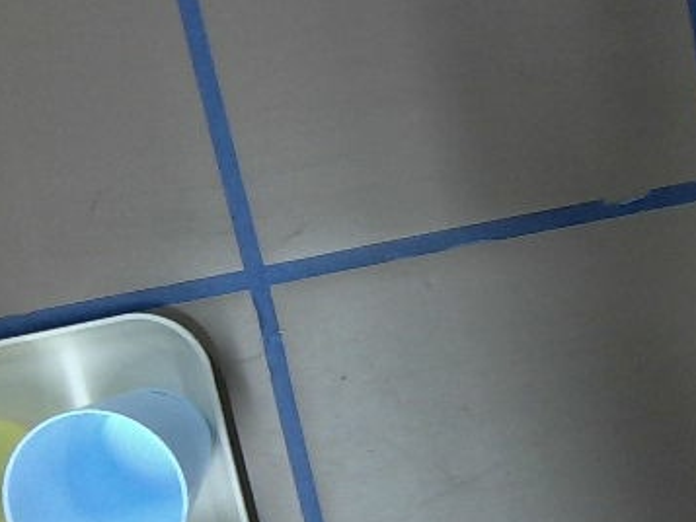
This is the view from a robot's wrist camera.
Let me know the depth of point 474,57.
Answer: approx. 0.437 metres
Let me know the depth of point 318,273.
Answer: approx. 0.455 metres
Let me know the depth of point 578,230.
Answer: approx. 0.440 metres
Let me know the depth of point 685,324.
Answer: approx. 0.439 metres
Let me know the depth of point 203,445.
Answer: approx. 0.439 metres
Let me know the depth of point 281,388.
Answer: approx. 0.462 metres
